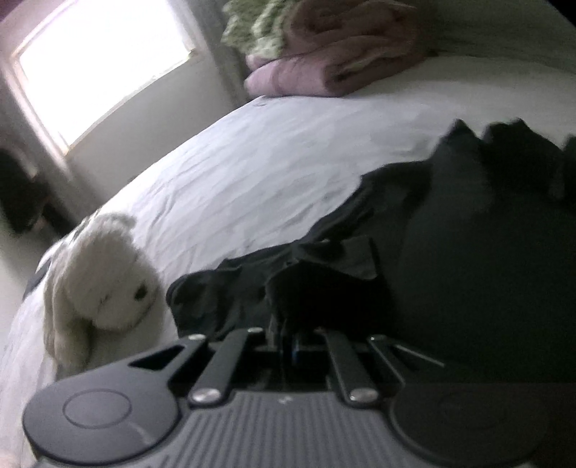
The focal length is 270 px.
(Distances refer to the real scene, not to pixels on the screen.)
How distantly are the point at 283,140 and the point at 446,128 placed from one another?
298 millimetres

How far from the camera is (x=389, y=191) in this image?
24.0cm

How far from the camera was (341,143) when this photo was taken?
372 mm

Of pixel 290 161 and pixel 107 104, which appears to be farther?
pixel 107 104

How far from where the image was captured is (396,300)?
168mm

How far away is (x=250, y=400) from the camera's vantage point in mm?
62

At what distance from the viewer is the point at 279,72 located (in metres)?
0.699

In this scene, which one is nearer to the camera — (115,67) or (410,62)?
(410,62)

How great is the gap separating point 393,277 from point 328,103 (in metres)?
0.528

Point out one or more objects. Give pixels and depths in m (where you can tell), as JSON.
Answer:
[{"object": "black garment", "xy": [468, 245], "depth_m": 0.166}, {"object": "white plush dog", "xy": [104, 281], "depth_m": 0.258}, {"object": "bright window", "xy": [100, 64]}, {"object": "white bed", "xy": [251, 172], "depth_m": 0.432}, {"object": "green patterned cloth", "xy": [259, 25], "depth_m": 0.568}]

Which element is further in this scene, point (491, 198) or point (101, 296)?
point (101, 296)

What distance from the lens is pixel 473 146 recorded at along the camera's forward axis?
20.4 centimetres

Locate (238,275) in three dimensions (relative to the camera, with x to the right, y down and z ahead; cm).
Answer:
(-4.3, 1.7, 24.5)

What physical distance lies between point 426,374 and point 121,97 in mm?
2387

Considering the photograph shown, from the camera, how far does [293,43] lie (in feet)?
1.775

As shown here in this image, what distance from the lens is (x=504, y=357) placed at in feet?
0.348

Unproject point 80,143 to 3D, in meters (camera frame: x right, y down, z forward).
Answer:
(-1.607, -0.882, 1.539)

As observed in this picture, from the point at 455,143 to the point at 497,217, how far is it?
0.333 ft
